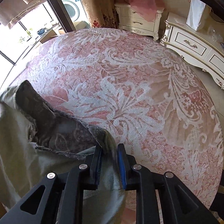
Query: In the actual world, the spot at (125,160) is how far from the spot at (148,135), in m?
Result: Close to 0.061 meters.
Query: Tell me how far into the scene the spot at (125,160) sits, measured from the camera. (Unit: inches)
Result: 3.2 inches or so.
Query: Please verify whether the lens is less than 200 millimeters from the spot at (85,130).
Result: yep
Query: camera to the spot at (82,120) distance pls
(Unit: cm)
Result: I'd say 14.7 centimeters.
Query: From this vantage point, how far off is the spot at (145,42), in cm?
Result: It's about 17.9 centimeters away.
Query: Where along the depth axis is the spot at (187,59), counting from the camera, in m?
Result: 0.849 meters, roughly.
